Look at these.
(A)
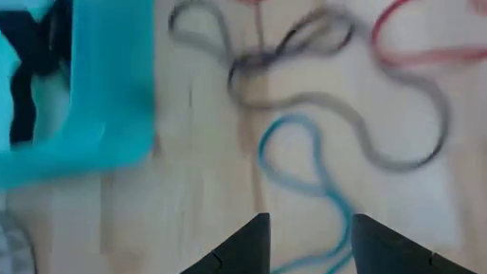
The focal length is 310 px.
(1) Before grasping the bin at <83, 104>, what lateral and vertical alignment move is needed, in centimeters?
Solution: left 11.0 cm / up 3.6 cm
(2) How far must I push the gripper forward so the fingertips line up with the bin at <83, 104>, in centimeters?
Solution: roughly 5.6 cm
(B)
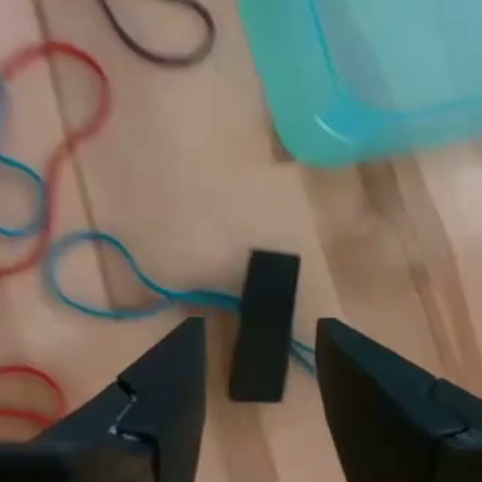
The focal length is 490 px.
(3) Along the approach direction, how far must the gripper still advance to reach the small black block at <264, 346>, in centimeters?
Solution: roughly 6.3 cm
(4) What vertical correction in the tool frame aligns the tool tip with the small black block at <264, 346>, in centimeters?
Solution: down 3.8 cm
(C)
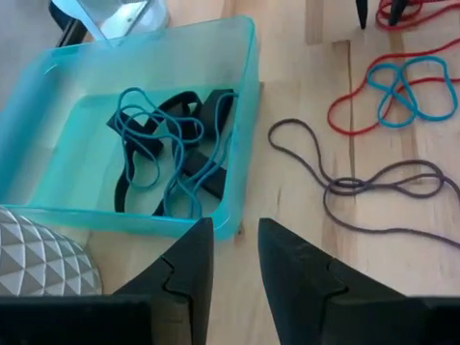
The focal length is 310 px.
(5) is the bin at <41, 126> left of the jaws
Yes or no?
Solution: yes
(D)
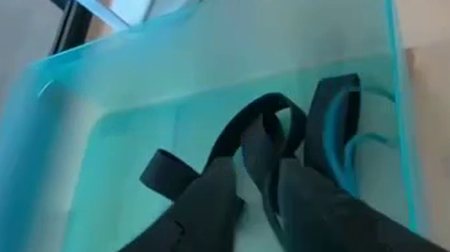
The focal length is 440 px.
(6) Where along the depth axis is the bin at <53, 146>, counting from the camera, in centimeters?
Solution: roughly 32.5 cm
